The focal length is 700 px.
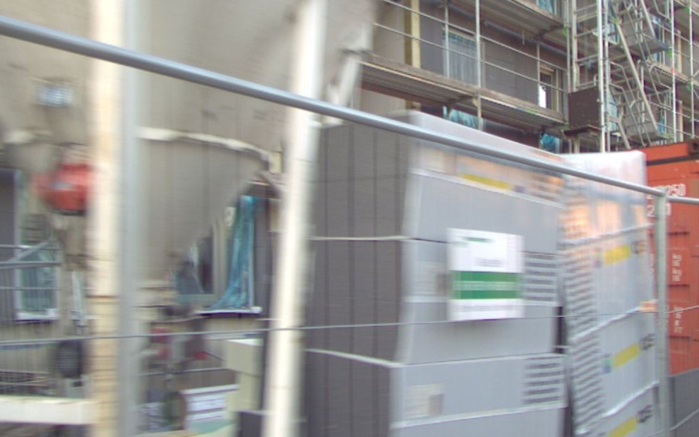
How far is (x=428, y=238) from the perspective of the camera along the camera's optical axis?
7.53ft

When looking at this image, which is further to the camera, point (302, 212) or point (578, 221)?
point (578, 221)

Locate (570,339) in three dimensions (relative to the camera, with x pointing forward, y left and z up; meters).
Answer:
(3.06, -0.97, -0.51)

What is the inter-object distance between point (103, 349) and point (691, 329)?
16.9 feet

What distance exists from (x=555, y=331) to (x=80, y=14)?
231cm

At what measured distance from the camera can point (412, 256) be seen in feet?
7.64

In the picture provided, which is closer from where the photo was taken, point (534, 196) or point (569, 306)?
point (534, 196)

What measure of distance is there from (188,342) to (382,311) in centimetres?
139

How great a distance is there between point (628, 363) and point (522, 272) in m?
4.39

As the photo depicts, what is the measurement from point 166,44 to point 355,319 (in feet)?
4.23

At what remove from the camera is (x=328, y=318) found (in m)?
2.59

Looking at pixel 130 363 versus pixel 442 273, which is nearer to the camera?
pixel 442 273

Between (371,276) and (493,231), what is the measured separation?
73 centimetres

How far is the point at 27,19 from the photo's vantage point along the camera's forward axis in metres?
1.38

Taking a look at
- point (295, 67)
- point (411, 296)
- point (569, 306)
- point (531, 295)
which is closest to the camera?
point (295, 67)

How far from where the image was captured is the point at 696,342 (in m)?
6.08

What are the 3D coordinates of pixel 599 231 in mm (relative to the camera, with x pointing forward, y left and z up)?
(3314, -1170, -67)

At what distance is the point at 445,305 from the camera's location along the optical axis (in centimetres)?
244

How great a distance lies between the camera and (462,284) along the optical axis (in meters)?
2.42

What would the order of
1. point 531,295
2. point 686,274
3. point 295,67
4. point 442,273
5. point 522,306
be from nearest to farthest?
point 295,67
point 442,273
point 522,306
point 531,295
point 686,274

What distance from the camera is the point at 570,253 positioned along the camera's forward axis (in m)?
3.10

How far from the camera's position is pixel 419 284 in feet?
7.60

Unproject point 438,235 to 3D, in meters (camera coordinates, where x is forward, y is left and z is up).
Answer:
(2.41, -0.30, -0.06)
